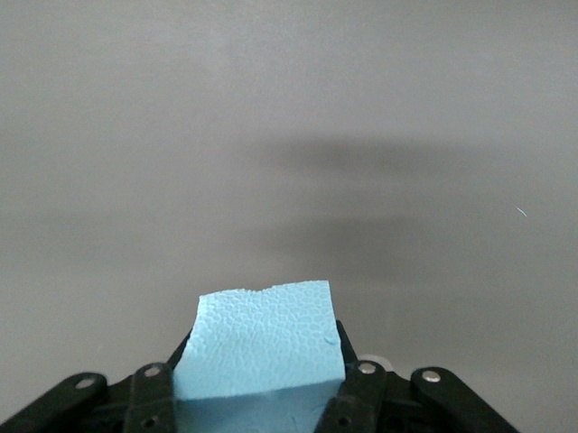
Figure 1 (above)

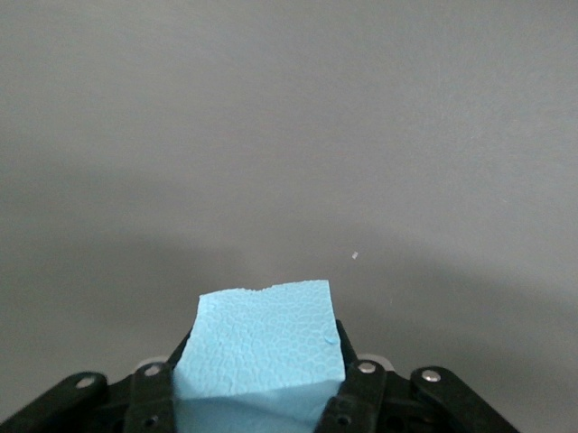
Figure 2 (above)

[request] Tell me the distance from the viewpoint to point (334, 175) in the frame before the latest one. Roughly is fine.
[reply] 363 millimeters.
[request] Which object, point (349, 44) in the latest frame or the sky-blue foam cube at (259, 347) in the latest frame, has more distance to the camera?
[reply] Point (349, 44) in the latest frame.
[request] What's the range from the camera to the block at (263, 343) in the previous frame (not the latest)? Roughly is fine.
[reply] 121 millimeters.
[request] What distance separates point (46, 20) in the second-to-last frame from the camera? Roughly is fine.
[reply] 307 millimeters.
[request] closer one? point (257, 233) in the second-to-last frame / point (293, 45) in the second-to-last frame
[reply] Point (293, 45) in the second-to-last frame.
